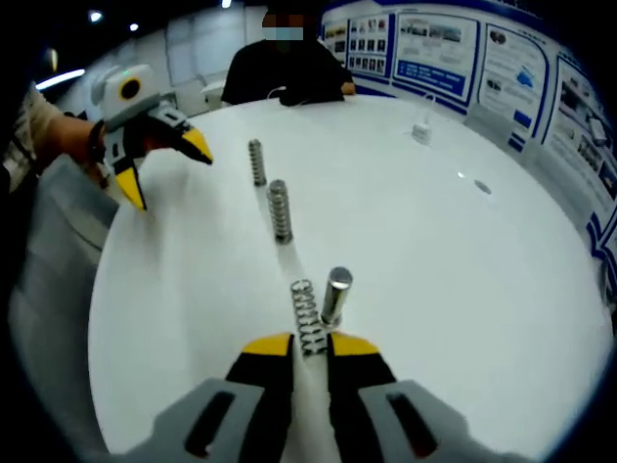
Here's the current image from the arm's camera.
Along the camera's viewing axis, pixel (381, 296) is 5.6 inches out.
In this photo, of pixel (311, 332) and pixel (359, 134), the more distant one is pixel (359, 134).
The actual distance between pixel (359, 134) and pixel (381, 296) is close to 12.9 inches.
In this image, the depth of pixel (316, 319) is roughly 5.0 inches.
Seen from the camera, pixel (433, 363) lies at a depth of 4.0 inches.
